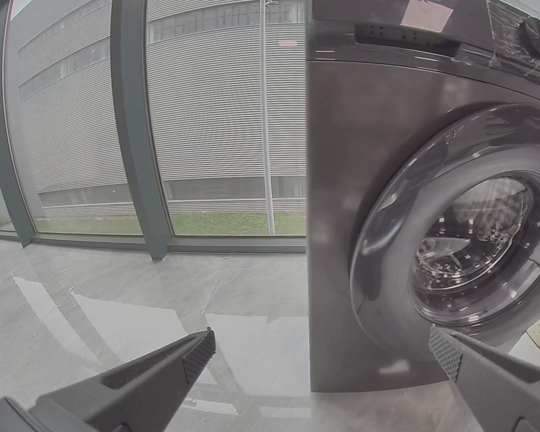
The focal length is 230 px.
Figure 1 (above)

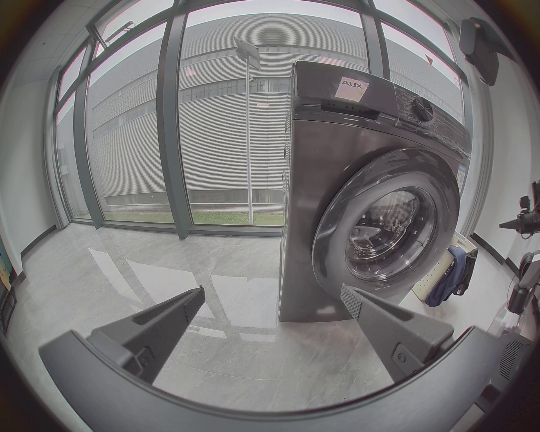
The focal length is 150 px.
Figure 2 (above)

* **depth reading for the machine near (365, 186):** 25.6cm
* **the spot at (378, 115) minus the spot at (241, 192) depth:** -88.7cm
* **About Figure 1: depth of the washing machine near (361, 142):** 23.8cm
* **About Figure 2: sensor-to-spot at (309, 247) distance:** 35.3cm
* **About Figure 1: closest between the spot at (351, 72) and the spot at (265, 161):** The spot at (351, 72)
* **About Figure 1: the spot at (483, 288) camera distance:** 33.5cm
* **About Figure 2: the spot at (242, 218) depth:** 118.8cm
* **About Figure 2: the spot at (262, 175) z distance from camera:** 103.1cm
